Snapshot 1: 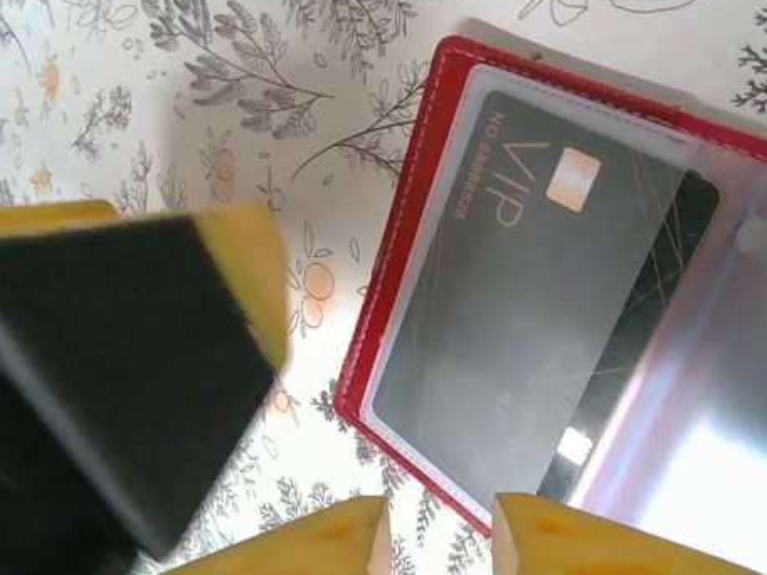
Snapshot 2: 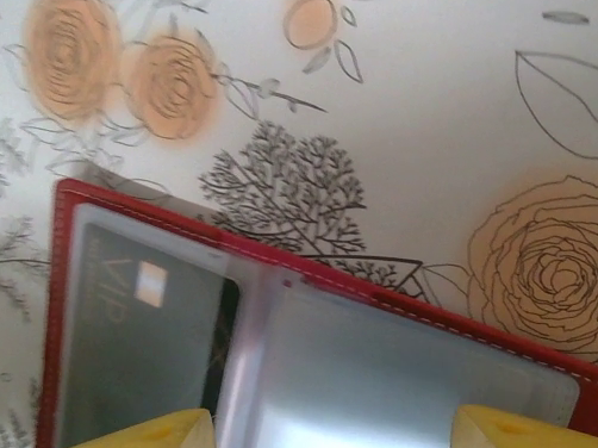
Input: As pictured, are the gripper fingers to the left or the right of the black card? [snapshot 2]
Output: Right
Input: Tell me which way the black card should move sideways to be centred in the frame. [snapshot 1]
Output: Left
